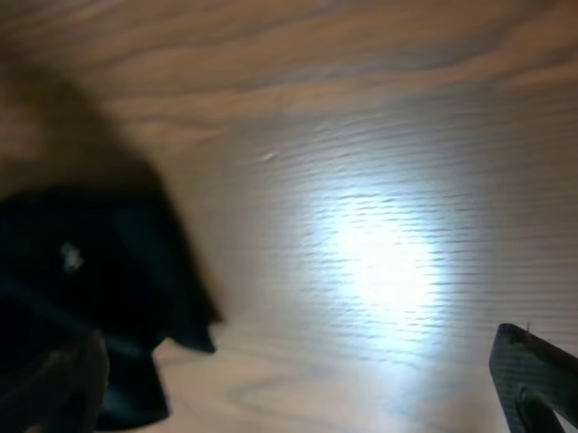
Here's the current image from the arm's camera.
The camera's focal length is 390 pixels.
Please report the distance between the lens and point (x=177, y=308). Tell me briefly.
That's 11 inches.

Please report the distance between the lens and point (x=264, y=160). Tell me briefly.
That's 9 inches.

Please report the distance between the lens and point (x=83, y=146). Tell me briefly.
That's 11 inches.

Please report the distance between the lens and point (x=406, y=87). Tell me briefly.
That's 7 inches.

Please report the distance between the lens and point (x=312, y=124). Tell me briefly.
That's 8 inches.

Please report the distance between the lens and point (x=332, y=297). Tell me briefly.
That's 10 inches.

